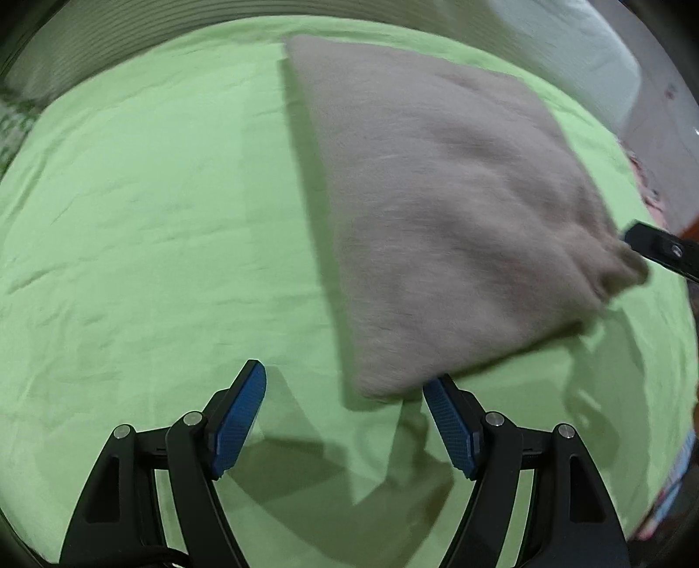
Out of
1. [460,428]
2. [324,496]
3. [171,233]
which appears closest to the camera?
[460,428]

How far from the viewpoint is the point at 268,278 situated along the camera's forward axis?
127mm

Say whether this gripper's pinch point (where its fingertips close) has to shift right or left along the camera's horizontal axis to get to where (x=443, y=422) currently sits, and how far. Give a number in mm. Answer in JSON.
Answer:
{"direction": "right", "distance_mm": 36}

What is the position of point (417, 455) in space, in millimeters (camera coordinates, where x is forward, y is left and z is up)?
(107, -34, -76)

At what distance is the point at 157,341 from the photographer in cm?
11.1

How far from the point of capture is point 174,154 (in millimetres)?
147

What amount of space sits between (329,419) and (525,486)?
0.122 m

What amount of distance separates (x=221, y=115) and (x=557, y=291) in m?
0.253

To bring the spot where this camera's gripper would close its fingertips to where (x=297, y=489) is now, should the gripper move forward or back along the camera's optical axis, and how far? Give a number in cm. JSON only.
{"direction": "back", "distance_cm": 3.4}

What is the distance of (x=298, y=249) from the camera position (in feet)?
0.439

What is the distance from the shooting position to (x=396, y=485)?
101 mm

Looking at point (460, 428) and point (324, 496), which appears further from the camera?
point (324, 496)

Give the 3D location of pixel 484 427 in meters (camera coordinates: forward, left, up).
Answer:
(0.067, -0.043, -0.041)

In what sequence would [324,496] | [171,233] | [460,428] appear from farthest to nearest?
[171,233] → [324,496] → [460,428]

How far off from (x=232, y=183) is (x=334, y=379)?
12.5 cm

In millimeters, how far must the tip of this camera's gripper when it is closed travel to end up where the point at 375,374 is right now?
28

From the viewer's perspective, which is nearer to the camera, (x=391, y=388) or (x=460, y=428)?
(x=460, y=428)

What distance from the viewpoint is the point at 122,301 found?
113 mm

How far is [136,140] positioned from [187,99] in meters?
0.057

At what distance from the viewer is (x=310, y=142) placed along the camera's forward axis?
15.4 cm

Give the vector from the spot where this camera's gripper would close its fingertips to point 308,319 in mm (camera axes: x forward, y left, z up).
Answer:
(-7, 16, 23)

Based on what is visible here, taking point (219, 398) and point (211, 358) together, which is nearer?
point (219, 398)

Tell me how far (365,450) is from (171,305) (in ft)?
0.382

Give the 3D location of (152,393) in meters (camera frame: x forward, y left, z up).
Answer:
(0.102, 0.095, -0.049)

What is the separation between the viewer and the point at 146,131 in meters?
0.150

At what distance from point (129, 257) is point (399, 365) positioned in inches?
6.26

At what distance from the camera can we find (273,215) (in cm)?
13.8
